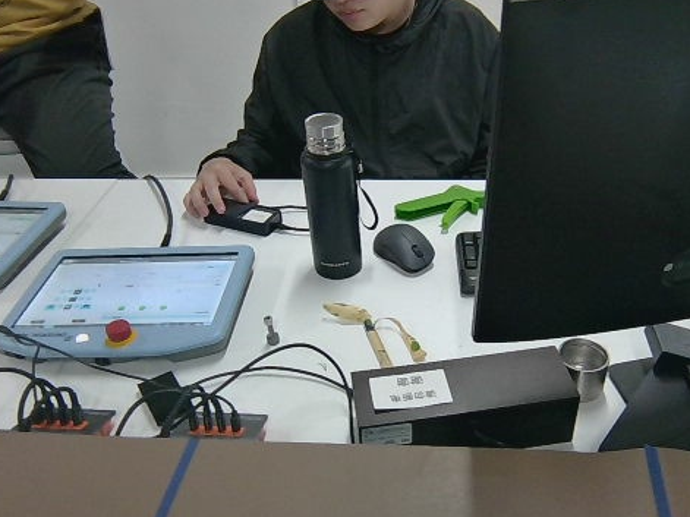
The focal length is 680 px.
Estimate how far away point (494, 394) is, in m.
0.687
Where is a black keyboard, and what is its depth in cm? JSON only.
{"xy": [468, 240], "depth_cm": 100.6}
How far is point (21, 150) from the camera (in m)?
1.430
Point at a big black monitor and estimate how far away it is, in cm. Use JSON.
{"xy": [673, 116], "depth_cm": 51.5}
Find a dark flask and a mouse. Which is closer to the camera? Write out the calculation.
Dark flask: pixel (328, 163), depth ≈ 86.3 cm
Mouse: pixel (399, 243), depth ≈ 98.5 cm
Depths: 86.3 < 98.5
Closer to the camera: dark flask
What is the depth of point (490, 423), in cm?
68.2
